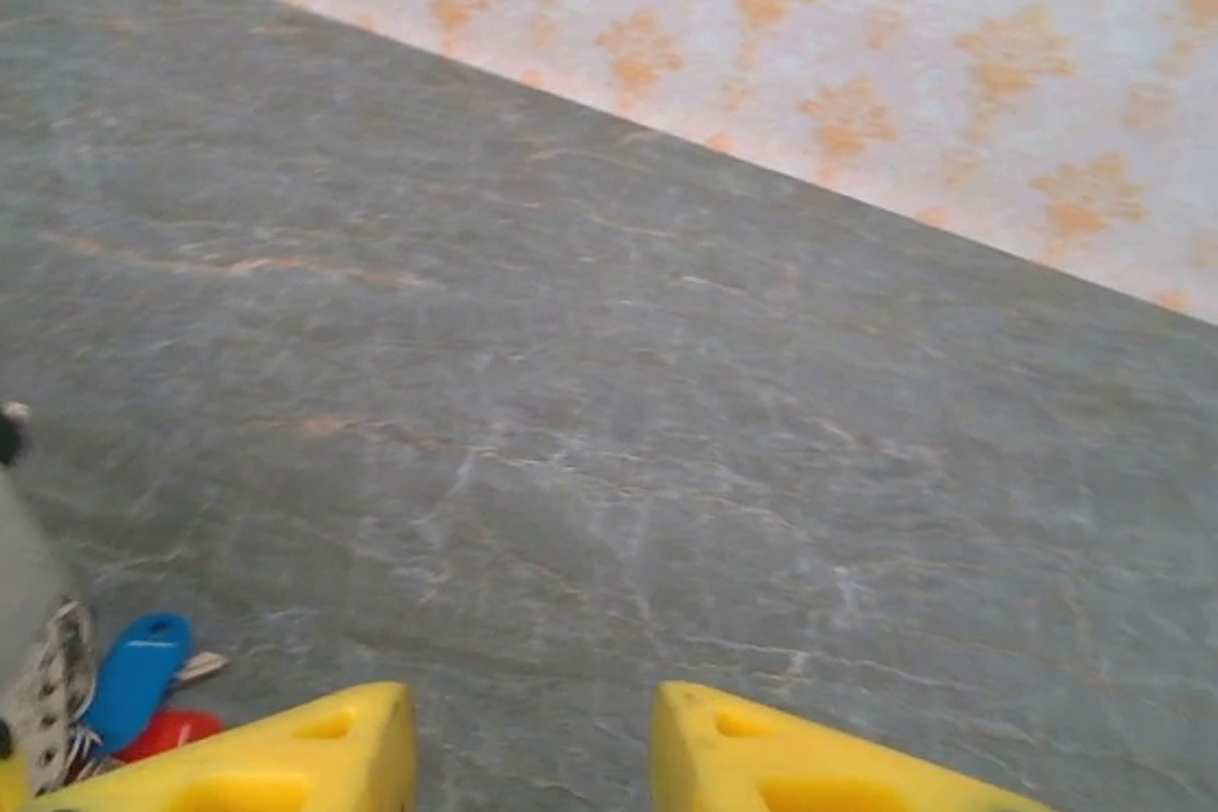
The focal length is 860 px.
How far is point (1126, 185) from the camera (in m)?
0.48
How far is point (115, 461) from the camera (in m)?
0.31
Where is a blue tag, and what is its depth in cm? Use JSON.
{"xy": [137, 674], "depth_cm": 24.4}
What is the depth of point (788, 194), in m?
0.53
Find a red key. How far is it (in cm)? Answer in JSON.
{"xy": [165, 725], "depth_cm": 24.0}
